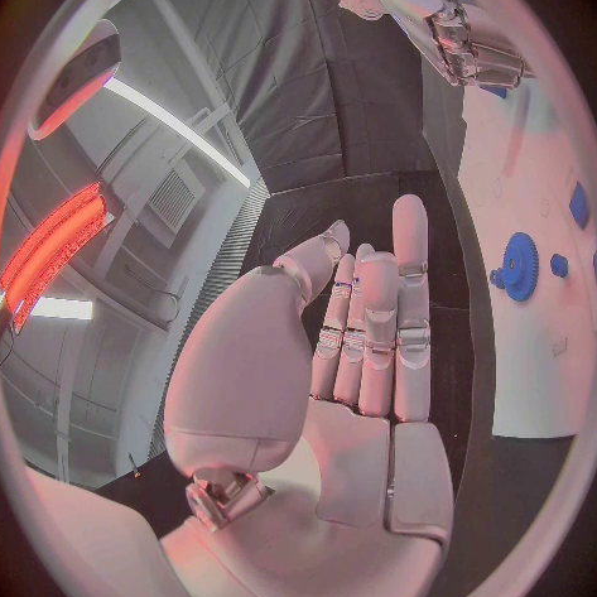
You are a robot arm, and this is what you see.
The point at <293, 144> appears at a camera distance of 3.7 feet.
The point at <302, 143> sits 3.6 feet from the camera.
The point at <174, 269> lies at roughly 5.4 feet from the camera.
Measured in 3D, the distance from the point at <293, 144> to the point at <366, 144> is 1.8 feet.
